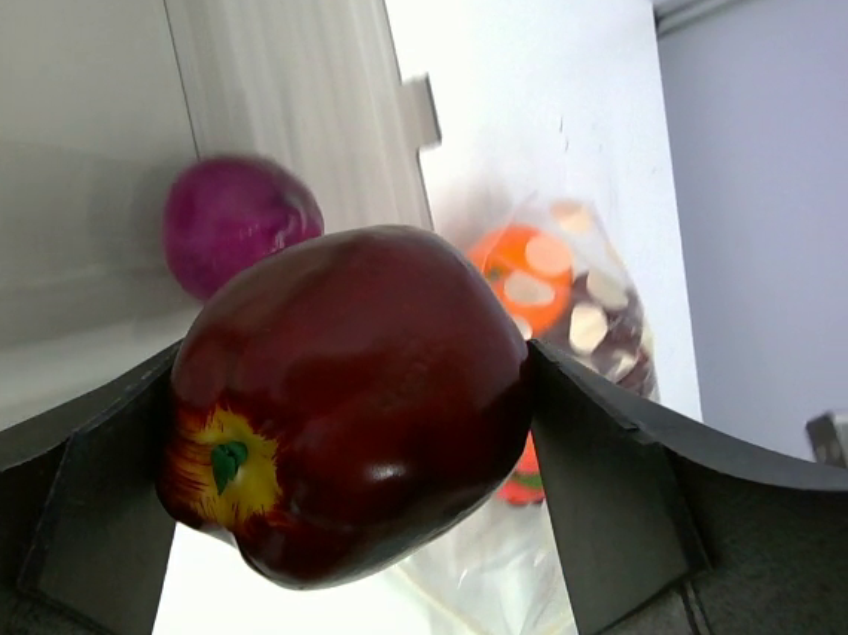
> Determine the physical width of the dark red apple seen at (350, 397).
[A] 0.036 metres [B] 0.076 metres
[B] 0.076 metres
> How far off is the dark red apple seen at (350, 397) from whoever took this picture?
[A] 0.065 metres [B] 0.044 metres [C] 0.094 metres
[C] 0.094 metres
